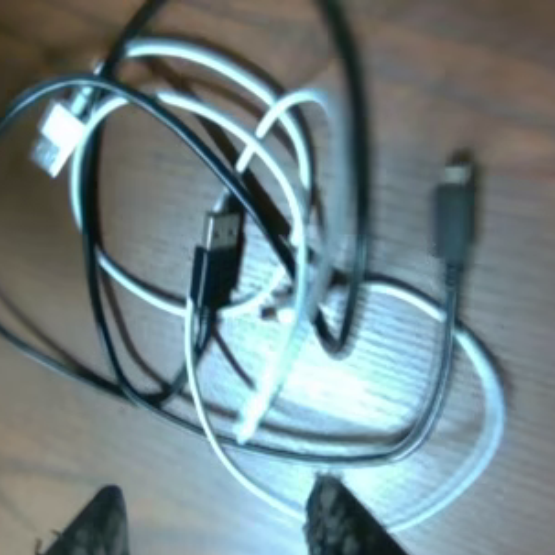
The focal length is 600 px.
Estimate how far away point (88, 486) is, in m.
0.30
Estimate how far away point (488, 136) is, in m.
0.16
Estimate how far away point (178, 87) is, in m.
0.19
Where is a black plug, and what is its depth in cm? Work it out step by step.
Position in the image: (220, 250)
Opposite edges: (211, 310), (223, 213)
Apparent span = sqrt((223 - 211)^2 + (310 - 213)^2) = 98 px
Real span ≈ 3.4 cm
Depth = focal length * real span / apparent span = 600 * 3.4 / 98 = 20.8 cm
